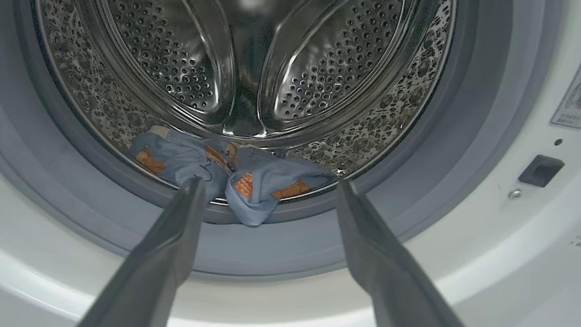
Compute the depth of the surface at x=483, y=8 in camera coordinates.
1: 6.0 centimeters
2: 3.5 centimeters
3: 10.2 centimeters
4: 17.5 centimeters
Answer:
4: 17.5 centimeters
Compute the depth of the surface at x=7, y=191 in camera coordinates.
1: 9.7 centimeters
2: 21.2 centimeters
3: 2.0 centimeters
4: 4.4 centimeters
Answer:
2: 21.2 centimeters
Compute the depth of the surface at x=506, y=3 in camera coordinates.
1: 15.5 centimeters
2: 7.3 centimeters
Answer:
1: 15.5 centimeters
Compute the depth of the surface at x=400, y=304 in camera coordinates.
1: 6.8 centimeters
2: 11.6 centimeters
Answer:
1: 6.8 centimeters
